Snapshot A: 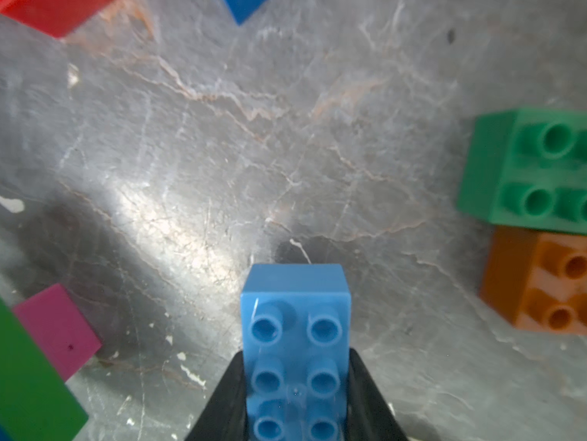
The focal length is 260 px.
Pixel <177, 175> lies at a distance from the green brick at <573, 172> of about 5 inches.
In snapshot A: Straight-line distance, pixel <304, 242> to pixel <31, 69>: 4 inches.
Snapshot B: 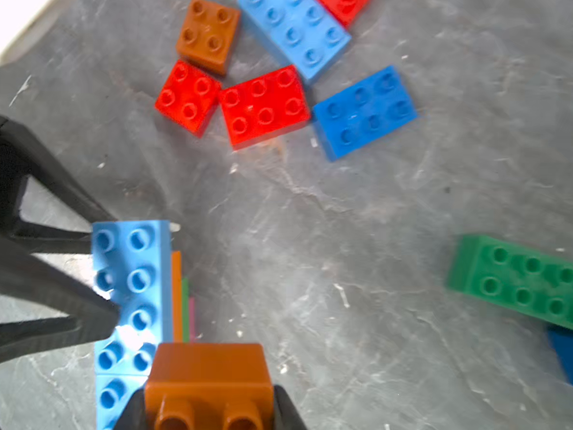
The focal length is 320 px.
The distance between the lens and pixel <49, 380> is 8 inches.
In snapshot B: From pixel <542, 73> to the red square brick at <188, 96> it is 8 inches.
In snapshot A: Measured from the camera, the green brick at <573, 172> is 3 inches away.
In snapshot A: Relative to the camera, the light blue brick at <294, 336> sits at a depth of 3 inches.
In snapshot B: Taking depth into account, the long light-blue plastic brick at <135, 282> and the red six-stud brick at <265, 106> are 5 inches apart.
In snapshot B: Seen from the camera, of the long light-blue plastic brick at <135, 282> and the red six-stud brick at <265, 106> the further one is the red six-stud brick.
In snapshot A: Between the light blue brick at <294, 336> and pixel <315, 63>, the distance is 3 inches.
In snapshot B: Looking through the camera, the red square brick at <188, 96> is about 8 inches away.
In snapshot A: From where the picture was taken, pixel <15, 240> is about 4 inches away.
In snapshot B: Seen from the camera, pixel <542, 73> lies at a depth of 9 inches.
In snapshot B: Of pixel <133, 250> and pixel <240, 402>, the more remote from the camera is pixel <133, 250>.
